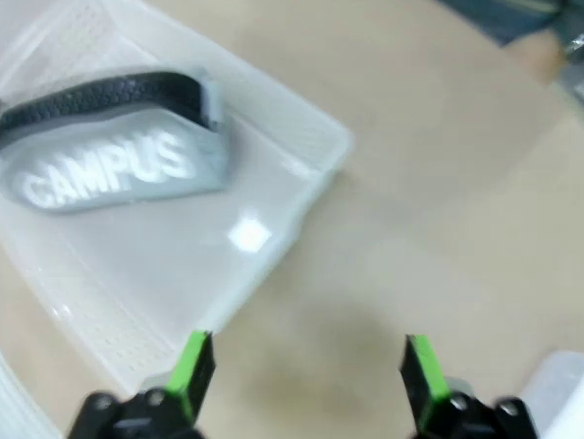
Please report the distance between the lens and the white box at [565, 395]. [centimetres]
19.3 centimetres

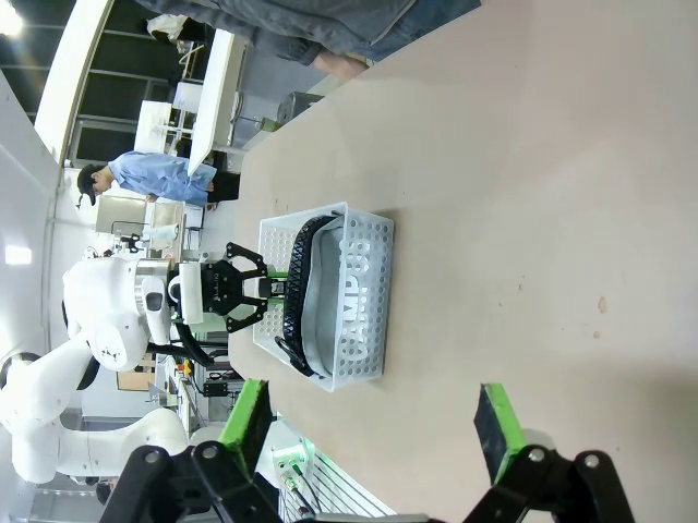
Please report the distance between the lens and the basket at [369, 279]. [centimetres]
45.6 centimetres

